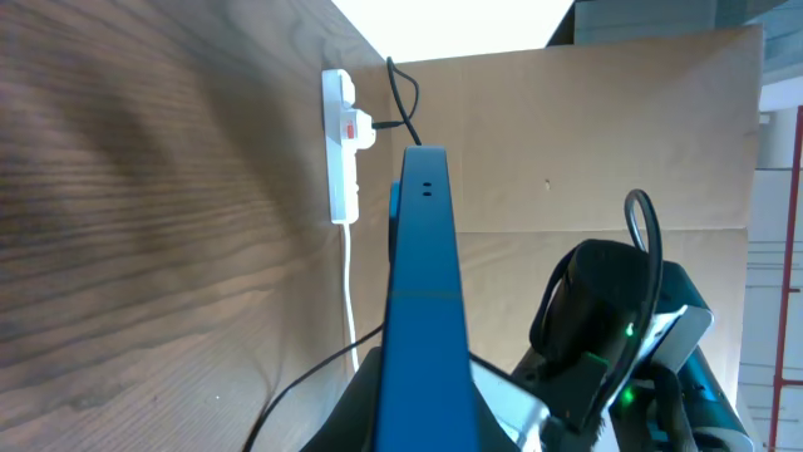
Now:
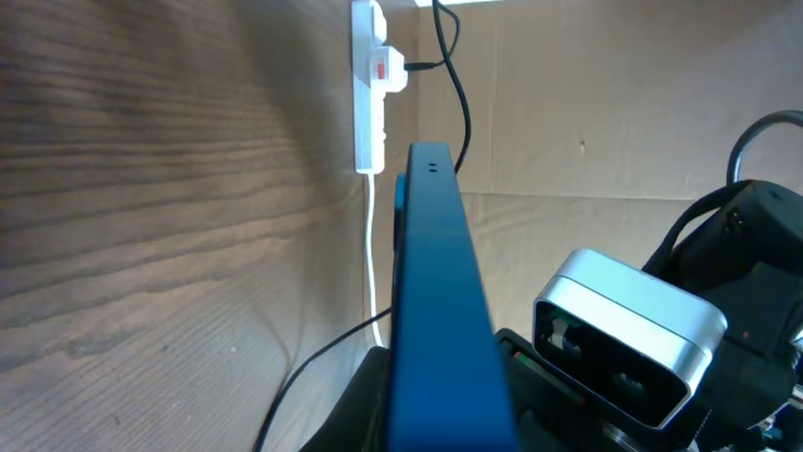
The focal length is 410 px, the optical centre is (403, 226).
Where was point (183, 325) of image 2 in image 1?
[172, 377]
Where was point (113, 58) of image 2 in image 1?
[113, 154]
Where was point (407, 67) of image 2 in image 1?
[374, 126]
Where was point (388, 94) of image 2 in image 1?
[358, 150]
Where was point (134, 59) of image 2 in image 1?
[130, 152]
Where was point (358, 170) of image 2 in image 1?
[333, 221]
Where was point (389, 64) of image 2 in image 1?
[358, 125]
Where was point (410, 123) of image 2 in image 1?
[385, 170]
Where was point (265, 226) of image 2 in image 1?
[245, 281]
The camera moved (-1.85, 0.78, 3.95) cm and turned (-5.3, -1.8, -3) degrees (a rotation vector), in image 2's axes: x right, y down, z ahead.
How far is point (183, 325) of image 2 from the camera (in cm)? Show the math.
Match in image 1: (172, 377)
Lens distortion: small
With the camera's turn undone = (172, 377) rotated by (5.3, 1.8, 3) degrees = (188, 322)
Disparity in x = 188 - 183 = 5 px, too small to triangulate
Depth by eye ≈ 23.4 cm
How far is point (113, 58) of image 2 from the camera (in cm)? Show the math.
Match in image 1: (113, 154)
Lens distortion: small
With the camera's turn undone = (113, 154) rotated by (5.3, 1.8, 3) degrees = (131, 101)
Disparity in y = 101 - 58 = 43 px
Pixels from centre = 101 - 226 = -125 px
Depth = (focal length · move down - pixels from centre · move ahead) / disparity = (410 · 0.78 - (-125) · 3.95) / 43 = (319.8 - (-493.75)) / 43 = 813.55 / 43 = 18.9 cm
